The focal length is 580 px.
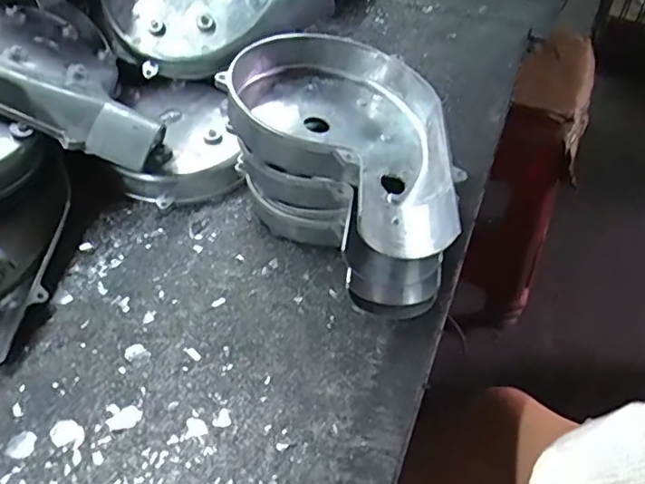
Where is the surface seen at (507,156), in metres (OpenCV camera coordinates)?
(0.297, -0.137, 0.929)

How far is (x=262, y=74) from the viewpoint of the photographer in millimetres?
428

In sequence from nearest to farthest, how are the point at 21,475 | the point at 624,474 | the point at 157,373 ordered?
the point at 624,474, the point at 21,475, the point at 157,373

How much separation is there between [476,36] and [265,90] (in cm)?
26.8

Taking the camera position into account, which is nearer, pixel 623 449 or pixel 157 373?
pixel 623 449

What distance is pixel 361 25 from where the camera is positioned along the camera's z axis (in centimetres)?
64.3

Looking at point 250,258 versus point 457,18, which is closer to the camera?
point 250,258

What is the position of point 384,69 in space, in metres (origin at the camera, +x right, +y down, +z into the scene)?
(0.047, -0.132, 0.443)

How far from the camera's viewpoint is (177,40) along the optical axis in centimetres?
50.3

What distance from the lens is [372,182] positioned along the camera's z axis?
0.386 meters

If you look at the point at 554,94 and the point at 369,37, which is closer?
the point at 369,37

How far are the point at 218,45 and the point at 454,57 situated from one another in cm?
23.5

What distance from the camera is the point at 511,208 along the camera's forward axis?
1.049 metres

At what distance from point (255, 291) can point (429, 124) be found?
17.5 cm

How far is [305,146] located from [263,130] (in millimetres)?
29

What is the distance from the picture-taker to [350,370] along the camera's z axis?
384 millimetres

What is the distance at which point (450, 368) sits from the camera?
1077 millimetres

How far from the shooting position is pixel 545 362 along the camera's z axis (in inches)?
42.70

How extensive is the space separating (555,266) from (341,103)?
0.787 meters

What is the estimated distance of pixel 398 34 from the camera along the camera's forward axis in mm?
620

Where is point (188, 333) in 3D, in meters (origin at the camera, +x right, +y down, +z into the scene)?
(-0.092, 0.063, 0.400)

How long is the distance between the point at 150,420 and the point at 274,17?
0.350 meters

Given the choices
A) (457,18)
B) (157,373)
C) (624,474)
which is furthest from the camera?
(457,18)
